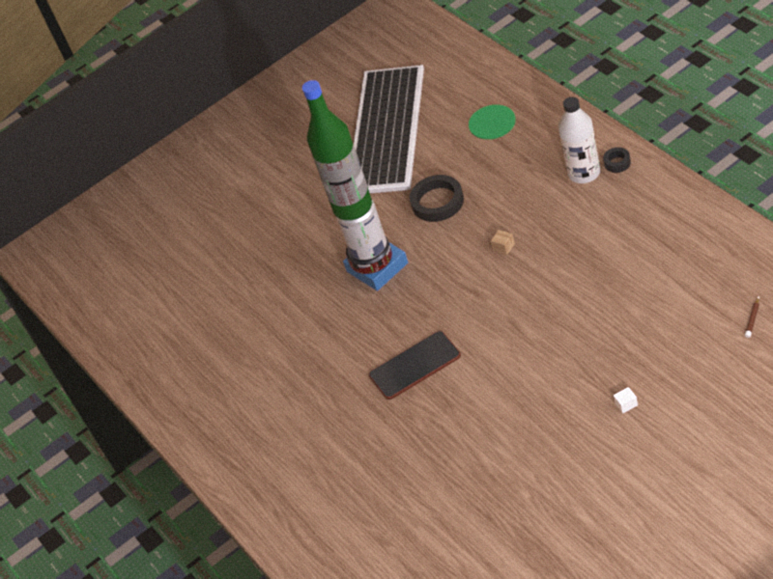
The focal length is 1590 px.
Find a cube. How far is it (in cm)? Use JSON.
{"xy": [502, 242], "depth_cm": 300.1}
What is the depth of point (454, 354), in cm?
288.1
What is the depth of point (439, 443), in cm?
277.2
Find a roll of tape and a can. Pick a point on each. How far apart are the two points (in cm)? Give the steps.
Roll of tape: at (441, 210), depth ~ 310.0 cm
Can: at (364, 235), depth ~ 294.6 cm
Offset in the image plane ~ 15.6 cm
Depth offset = 310.0 - 294.6 = 15.4 cm
Distance = sqrt(offset in the image plane**2 + depth offset**2) = sqrt(15.6**2 + 15.4**2) = 21.9 cm
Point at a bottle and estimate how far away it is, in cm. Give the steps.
Pixel: (335, 158)
Edges: (313, 156), (351, 143)
Size in pixels = sqrt((351 - 313)**2 + (156 - 143)**2) = 40 px
Actual size ~ 7.2 cm
Distance = focal length * actual size / size in pixels = 1590 * 7.2 / 40 = 286.2 cm
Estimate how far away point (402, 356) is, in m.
2.906
